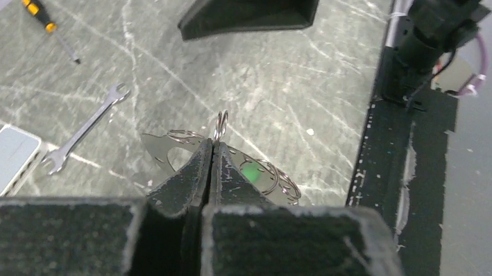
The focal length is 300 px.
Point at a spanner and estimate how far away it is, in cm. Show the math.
Location: (57, 156)
Opposite edges: (53, 163), (120, 92)
Apparent size = √((120 − 53)² + (163 − 92)²) = 98 px
Real size ≈ 14.2 cm
Depth = focal length × real size / apparent size = 300 × 14.2 / 98 = 43.5 cm
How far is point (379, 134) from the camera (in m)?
0.447
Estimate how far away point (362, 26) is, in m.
0.559
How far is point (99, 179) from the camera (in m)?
0.416
